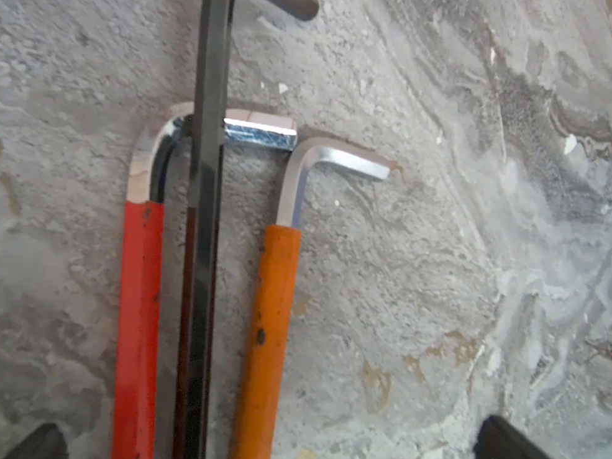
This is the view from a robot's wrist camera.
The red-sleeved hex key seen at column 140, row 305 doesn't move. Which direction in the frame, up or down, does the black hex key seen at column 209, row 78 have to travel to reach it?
down

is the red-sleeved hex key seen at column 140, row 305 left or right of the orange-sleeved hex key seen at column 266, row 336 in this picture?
left

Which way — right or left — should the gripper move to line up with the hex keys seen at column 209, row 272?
left

